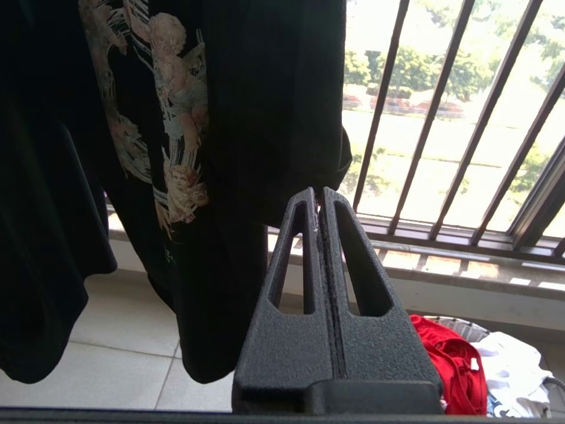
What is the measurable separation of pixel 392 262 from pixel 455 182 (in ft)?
0.957

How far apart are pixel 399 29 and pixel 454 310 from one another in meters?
0.880

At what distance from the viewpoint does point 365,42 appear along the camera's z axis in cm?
85.7

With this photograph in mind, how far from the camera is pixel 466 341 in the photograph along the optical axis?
0.863 metres

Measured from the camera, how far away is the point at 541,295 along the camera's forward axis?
1127 mm

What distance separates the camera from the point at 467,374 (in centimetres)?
80.0

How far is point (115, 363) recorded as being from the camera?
3.766 feet

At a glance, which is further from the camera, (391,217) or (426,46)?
(391,217)

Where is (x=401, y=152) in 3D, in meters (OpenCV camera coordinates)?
(0.320, -0.160, 1.037)

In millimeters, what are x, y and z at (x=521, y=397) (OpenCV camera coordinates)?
(491, 381, 786)

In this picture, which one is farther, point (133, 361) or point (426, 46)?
point (133, 361)

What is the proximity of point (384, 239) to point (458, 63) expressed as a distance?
0.525 metres

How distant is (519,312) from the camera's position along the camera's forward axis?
1.206m

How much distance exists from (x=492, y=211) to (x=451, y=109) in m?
0.336

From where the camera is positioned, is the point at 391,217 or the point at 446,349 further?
the point at 391,217

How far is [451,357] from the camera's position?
0.836 m

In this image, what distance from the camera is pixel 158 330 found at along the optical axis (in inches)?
48.30

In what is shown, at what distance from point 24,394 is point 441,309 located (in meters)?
1.262

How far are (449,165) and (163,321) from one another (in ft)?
3.231

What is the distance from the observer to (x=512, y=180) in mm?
1068

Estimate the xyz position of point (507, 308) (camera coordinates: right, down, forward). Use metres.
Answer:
(0.705, 0.301, 1.200)
